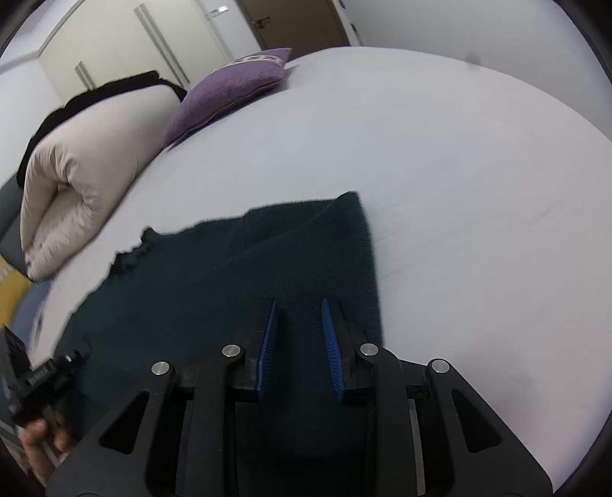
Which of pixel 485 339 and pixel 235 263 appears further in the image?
pixel 235 263

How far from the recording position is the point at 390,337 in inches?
4.00

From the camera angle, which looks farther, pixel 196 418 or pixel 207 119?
pixel 207 119

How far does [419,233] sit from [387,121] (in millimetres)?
157

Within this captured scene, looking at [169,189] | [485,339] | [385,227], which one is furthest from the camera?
[169,189]

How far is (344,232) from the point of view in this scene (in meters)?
0.149

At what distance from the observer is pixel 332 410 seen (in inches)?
3.63

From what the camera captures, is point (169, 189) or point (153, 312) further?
point (169, 189)

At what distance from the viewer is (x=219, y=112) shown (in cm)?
52.6

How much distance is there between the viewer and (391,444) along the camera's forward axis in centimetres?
4.1

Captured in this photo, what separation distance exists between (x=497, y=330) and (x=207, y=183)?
12.62 inches

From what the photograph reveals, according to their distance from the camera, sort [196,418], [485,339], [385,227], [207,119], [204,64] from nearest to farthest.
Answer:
1. [196,418]
2. [485,339]
3. [385,227]
4. [207,119]
5. [204,64]

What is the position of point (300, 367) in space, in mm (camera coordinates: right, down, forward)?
(-3, 60, 108)

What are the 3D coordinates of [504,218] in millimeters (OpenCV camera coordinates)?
(126, -19, 111)

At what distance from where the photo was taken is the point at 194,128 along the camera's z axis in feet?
1.785

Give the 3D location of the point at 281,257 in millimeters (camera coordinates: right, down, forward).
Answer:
(-16, 5, 155)

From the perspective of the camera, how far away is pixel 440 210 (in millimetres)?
134

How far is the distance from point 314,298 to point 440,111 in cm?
24.2

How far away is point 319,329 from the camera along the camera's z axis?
0.118 m

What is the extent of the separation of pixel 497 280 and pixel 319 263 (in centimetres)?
10.5

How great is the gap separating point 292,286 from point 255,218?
0.246ft

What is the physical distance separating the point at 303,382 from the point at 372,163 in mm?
170

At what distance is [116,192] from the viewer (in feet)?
1.344
